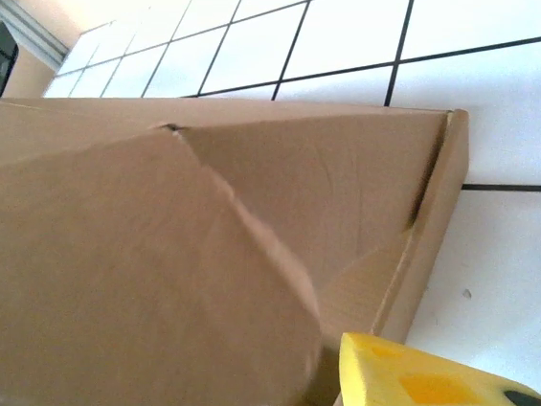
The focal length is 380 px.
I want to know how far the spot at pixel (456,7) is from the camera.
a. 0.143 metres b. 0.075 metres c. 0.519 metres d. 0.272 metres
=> d
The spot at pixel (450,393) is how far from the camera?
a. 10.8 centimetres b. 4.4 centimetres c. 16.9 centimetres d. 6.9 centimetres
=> d
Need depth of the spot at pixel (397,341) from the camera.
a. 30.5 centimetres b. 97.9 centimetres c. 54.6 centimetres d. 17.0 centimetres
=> d
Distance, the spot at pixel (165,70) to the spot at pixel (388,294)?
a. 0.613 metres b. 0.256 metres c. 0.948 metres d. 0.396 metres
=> d
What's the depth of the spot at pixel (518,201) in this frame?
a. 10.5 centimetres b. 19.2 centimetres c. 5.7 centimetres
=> b
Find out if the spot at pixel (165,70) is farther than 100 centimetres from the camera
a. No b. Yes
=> a
